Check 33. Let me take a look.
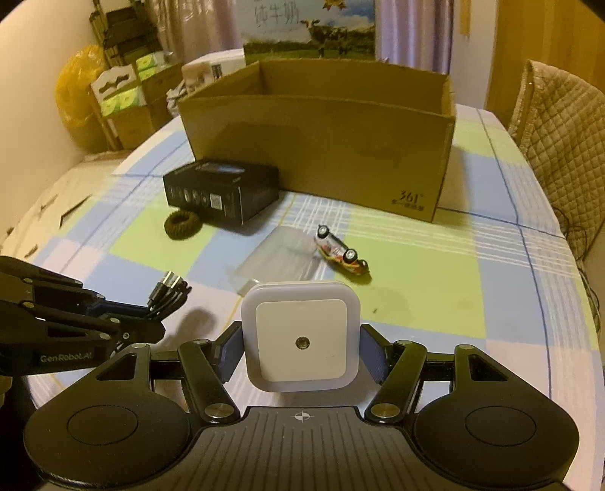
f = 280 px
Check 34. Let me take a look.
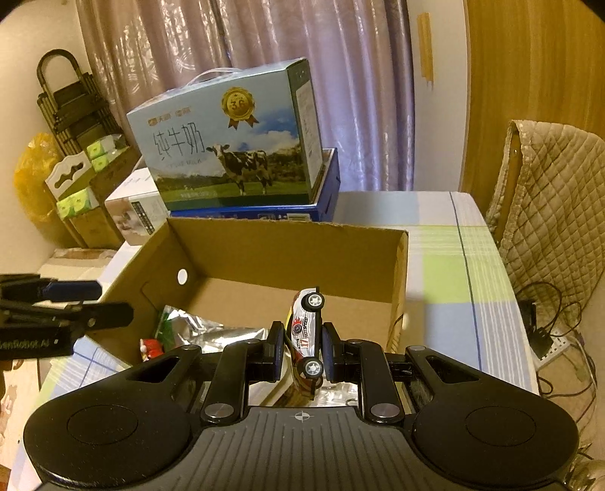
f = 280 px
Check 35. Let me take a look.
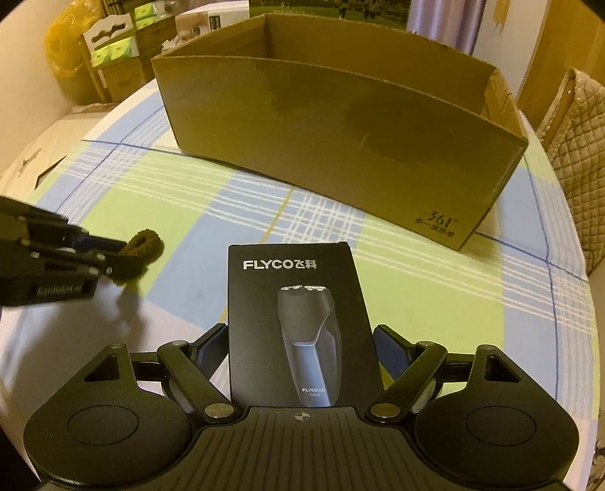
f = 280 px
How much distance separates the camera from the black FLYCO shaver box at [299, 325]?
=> 127 mm
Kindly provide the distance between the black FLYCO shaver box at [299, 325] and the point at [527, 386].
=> 97 mm
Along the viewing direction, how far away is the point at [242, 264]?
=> 146 mm
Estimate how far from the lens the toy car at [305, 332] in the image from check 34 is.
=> 129 mm
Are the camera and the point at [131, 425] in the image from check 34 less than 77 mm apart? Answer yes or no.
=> yes
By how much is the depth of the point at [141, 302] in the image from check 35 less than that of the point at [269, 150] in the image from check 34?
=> 153 mm
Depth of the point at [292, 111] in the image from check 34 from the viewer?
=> 313 mm
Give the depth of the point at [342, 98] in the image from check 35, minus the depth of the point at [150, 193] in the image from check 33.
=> -227 mm
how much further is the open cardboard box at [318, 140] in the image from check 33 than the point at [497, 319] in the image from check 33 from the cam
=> 66 mm
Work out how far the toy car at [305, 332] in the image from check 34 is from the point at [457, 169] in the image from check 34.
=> 587 mm
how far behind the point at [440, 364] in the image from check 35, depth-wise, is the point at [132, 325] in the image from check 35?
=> 114 mm
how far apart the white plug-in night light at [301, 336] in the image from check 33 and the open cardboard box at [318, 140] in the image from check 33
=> 221 mm
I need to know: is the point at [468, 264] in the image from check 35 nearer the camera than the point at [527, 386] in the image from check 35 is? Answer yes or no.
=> no
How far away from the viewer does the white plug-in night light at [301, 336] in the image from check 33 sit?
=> 129 mm
